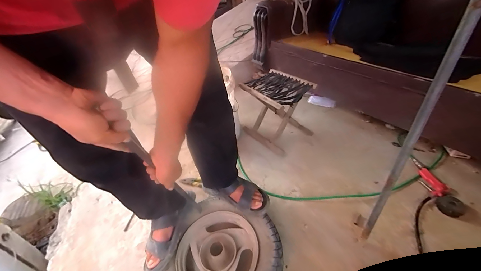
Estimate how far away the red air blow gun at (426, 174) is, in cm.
82.4
